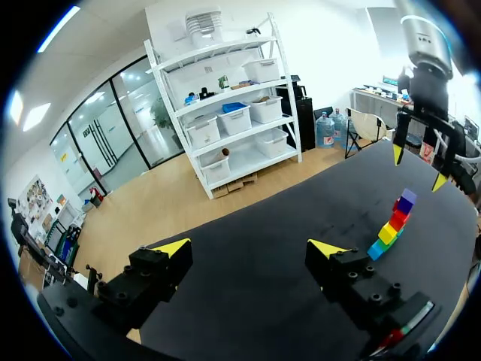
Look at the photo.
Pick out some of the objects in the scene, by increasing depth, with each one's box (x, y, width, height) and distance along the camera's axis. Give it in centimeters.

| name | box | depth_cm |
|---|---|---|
| blue cube | [367, 242, 16, 19] | 22.6 |
| white plastic bin | [243, 58, 37, 25] | 111.7 |
| beige chair | [345, 108, 46, 51] | 112.7 |
| white metal shelf | [174, 79, 112, 38] | 120.2 |
| white plastic bin | [186, 114, 34, 35] | 128.4 |
| white plastic bin | [218, 105, 34, 30] | 133.2 |
| white metal shelf | [192, 116, 102, 41] | 137.2 |
| white plastic bin | [250, 96, 33, 27] | 138.6 |
| blue plastic tray | [222, 102, 24, 12] | 139.9 |
| white plastic bin | [199, 148, 31, 36] | 151.4 |
| white plastic bin | [256, 128, 32, 31] | 157.1 |
| large water bottle | [316, 112, 18, 36] | 171.2 |
| large water bottle | [331, 108, 11, 33] | 171.4 |
| white metal shelf | [208, 145, 90, 45] | 174.8 |

